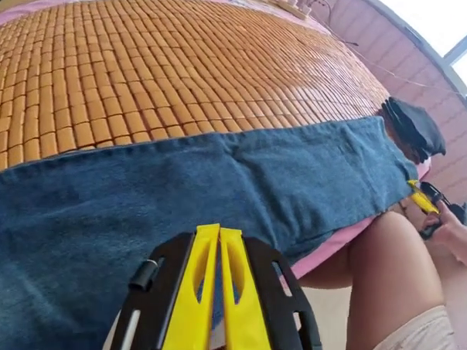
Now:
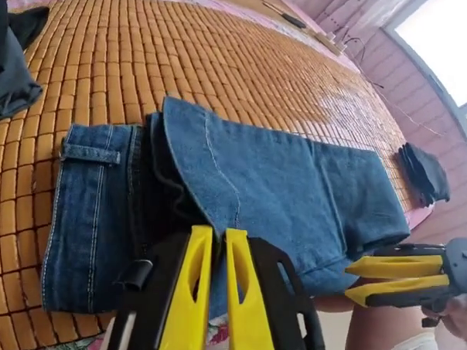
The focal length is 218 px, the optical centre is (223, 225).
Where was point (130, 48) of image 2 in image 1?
[62, 54]
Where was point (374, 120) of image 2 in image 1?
[351, 79]
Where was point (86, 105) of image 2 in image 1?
[20, 122]
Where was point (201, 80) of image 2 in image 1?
[137, 68]
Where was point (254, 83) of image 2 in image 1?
[201, 58]
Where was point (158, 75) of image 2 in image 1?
[90, 73]
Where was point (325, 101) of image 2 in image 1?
[289, 65]
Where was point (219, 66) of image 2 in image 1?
[158, 49]
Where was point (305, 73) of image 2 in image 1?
[263, 40]
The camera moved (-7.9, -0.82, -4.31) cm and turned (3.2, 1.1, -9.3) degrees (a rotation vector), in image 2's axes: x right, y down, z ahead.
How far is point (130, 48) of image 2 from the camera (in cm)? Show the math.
Same point in image 1: (62, 54)
Lens distortion: too large to triangulate
Estimated depth ≈ 35.4 cm
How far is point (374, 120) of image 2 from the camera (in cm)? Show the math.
Same point in image 1: (351, 79)
Lens distortion: too large to triangulate
Estimated depth ≈ 83.2 cm
